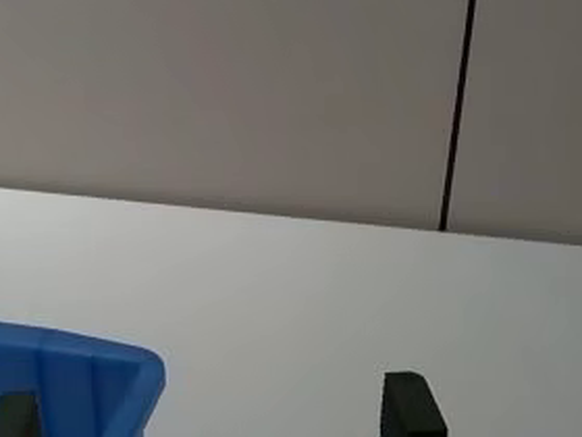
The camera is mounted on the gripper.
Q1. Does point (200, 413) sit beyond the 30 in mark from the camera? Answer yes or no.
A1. No.

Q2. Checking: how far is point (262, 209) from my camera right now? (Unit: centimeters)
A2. 58.0 cm.

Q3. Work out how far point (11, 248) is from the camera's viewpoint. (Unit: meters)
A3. 0.514 m.

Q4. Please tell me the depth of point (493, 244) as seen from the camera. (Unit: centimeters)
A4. 54.4 cm.

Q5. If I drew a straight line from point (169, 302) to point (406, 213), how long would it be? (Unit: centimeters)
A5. 18.2 cm.

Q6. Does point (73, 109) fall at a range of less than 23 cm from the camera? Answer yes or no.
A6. No.

